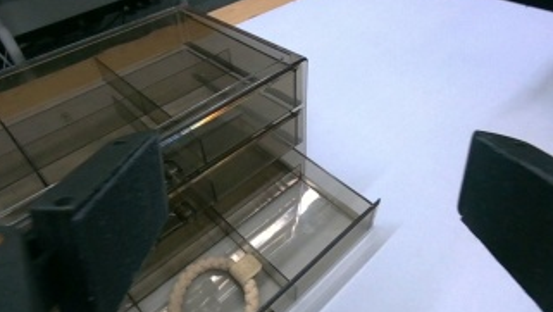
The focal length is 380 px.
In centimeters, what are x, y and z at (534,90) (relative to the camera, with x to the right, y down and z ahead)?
(26.3, -6.6, 37.3)

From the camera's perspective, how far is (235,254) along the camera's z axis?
0.250 meters

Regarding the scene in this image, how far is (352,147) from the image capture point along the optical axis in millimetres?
325

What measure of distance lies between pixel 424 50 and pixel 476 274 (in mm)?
292

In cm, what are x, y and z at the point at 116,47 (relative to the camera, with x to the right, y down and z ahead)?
(-11.4, -7.7, 27.2)

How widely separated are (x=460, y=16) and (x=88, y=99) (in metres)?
0.472

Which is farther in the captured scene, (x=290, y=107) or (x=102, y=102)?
(x=102, y=102)

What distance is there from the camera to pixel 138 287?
0.231 metres

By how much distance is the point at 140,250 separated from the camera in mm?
85

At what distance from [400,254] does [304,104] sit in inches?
4.70

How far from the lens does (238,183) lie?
0.244 metres

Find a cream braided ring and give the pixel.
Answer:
(212, 302)

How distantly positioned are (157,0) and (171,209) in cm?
220.7

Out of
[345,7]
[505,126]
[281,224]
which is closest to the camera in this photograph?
[281,224]

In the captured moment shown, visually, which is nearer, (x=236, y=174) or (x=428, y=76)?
(x=236, y=174)

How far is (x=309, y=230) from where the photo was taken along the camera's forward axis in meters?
0.263

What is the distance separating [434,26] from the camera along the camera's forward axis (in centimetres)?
48.1

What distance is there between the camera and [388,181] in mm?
294
